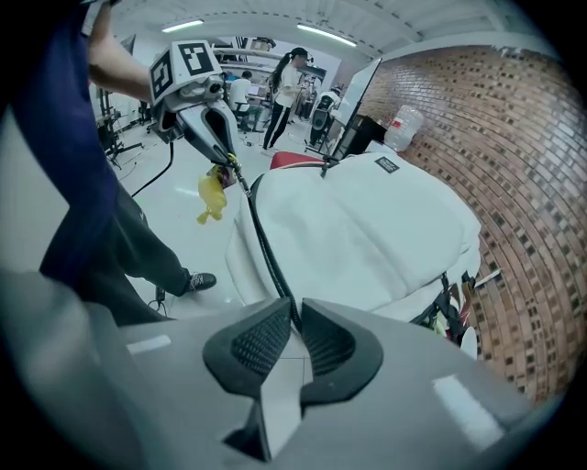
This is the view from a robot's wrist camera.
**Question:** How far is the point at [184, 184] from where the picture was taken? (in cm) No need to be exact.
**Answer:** About 115 centimetres

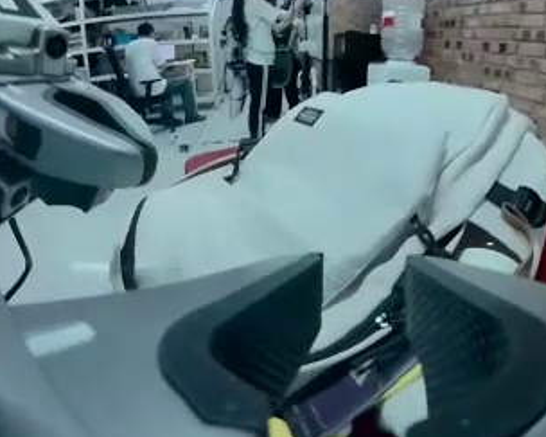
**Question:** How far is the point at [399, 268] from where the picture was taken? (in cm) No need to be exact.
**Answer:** About 18 centimetres

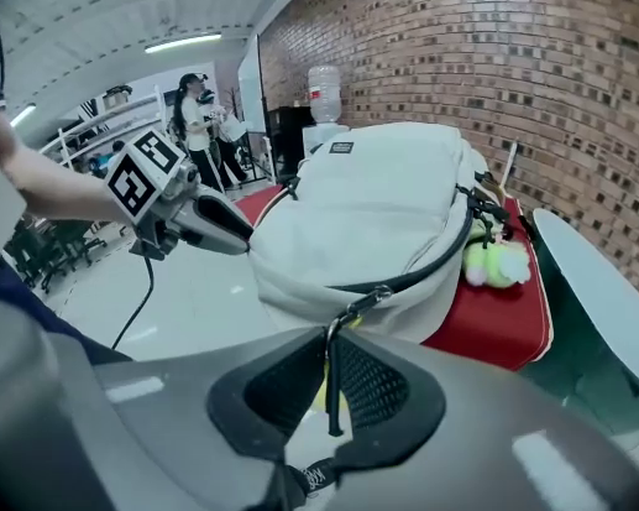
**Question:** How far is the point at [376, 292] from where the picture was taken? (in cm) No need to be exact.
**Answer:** About 15 centimetres

